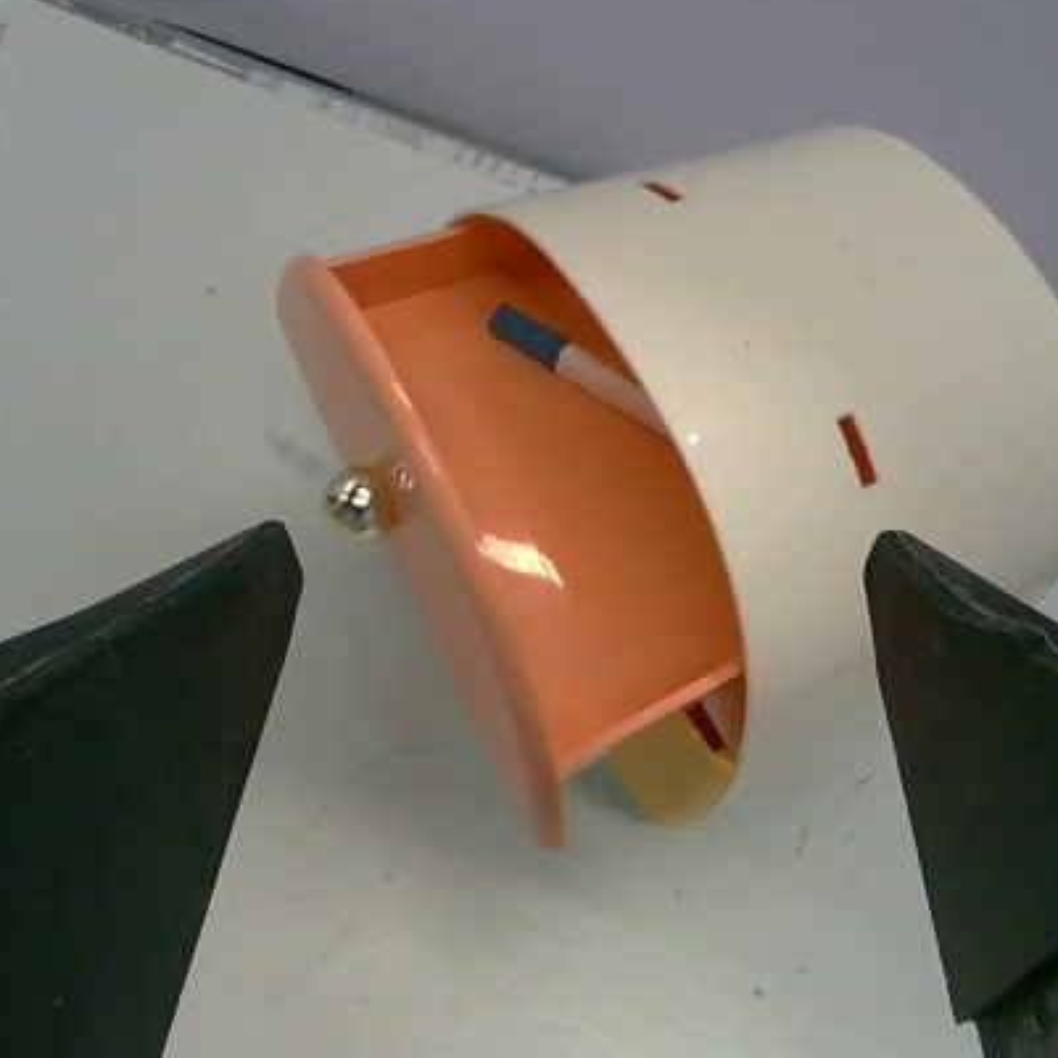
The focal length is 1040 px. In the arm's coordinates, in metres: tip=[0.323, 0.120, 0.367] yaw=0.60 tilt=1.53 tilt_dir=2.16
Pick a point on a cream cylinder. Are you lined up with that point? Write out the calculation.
Cream cylinder: at (887, 375)
Where the gripper would land if lowered straight down: (447, 975)
Error right in the picture ~ 0.109 m
Error up in the picture ~ 0.134 m
Picture right, in the arm's axes = (cos(yaw), sin(yaw)) = (cos(0.60), sin(0.60)) = (0.825, 0.565)
Picture up, in the arm's axes = (-sin(yaw), cos(yaw)) = (-0.565, 0.825)
Move = error right * picture right + error up * picture up = 0.109 * (0.825, 0.565) + 0.134 * (-0.565, 0.825) = (0.014, 0.172) m
New position = tip + move = (0.323, 0.120) + (0.014, 0.172) = (0.337, 0.292) m
Distance to move = sqrt(0.014**2 + 0.172**2) = 0.173 m
Lined up (within 0.02 m)? 0.173 >= 0.02, so no
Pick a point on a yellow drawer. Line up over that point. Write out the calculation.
Yellow drawer: at (602, 558)
Where the gripper would land if lowered straight down: (447, 975)
Error right in the picture ~ 0.031 m
Error up in the picture ~ 0.096 m
Picture right, in the arm's axes = (cos(yaw), sin(yaw)) = (cos(0.60), sin(0.60)) = (0.825, 0.565)
Picture up, in the arm's axes = (-sin(yaw), cos(yaw)) = (-0.565, 0.825)
Move = error right * picture right + error up * picture up = 0.031 * (0.825, 0.565) + 0.096 * (-0.565, 0.825) = (-0.029, 0.097) m
New position = tip + move = (0.323, 0.120) + (-0.029, 0.097) = (0.294, 0.217) m
Distance to move = sqrt((-0.029)**2 + 0.097**2) = 0.101 m
Already lined up (within 0.02 m)? 0.101 >= 0.02, so no
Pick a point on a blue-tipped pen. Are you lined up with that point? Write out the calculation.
Blue-tipped pen: at (571, 370)
Where the gripper would land if lowered straight down: (447, 975)
Error right in the picture ~ 0.016 m
Error up in the picture ~ 0.169 m
Picture right, in the arm's axes = (cos(yaw), sin(yaw)) = (cos(0.60), sin(0.60)) = (0.825, 0.565)
Picture up, in the arm's axes = (-sin(yaw), cos(yaw)) = (-0.565, 0.825)
Move = error right * picture right + error up * picture up = 0.016 * (0.825, 0.565) + 0.169 * (-0.565, 0.825) = (-0.082, 0.148) m
New position = tip + move = (0.323, 0.120) + (-0.082, 0.148) = (0.241, 0.268) m
Distance to move = sqrt((-0.082)**2 + 0.148**2) = 0.169 m
Lined up (within 0.02 m)? 0.169 >= 0.02, so no
